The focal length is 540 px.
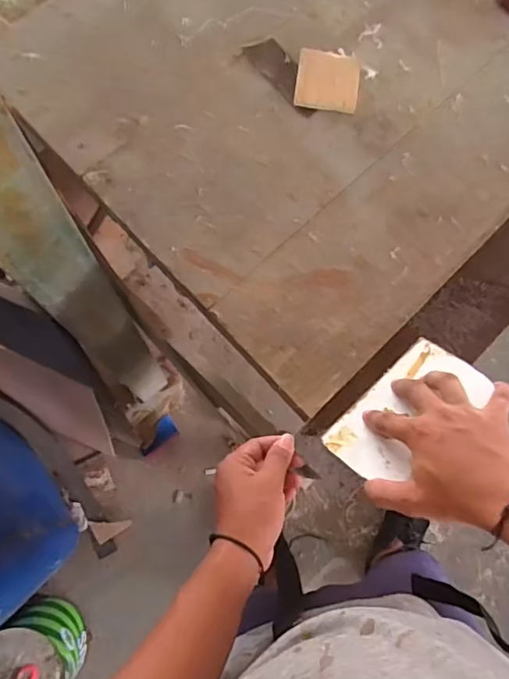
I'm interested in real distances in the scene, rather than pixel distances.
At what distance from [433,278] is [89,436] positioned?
3.176 feet

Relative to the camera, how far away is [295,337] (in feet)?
1.78

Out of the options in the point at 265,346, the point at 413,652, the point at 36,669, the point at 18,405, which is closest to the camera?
the point at 413,652

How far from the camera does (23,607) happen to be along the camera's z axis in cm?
114.4

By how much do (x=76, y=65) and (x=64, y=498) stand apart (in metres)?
0.99

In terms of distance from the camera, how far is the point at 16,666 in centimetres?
101.2

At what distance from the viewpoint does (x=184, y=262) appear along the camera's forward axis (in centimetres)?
55.7

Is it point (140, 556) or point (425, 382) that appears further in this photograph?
point (140, 556)

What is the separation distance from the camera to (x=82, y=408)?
1242 mm

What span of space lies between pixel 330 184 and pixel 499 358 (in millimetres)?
1041

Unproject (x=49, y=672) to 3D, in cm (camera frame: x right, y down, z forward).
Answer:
(-38.9, 63.2, 101.7)

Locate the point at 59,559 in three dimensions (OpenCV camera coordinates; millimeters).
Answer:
(-409, 461, 1125)

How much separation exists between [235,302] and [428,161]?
0.27m

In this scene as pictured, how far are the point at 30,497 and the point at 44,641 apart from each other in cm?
27.5

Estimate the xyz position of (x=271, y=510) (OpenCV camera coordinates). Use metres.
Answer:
(0.014, 0.142, 0.446)

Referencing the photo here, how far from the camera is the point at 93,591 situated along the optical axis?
1237mm

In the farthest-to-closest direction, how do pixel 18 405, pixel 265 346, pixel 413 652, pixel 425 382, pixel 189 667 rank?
pixel 18 405 → pixel 265 346 → pixel 425 382 → pixel 189 667 → pixel 413 652

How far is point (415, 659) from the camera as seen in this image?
1.063ft

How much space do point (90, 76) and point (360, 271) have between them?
37.5 centimetres

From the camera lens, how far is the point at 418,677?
309 millimetres

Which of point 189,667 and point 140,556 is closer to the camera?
point 189,667

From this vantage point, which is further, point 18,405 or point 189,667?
point 18,405

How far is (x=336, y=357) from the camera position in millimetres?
540
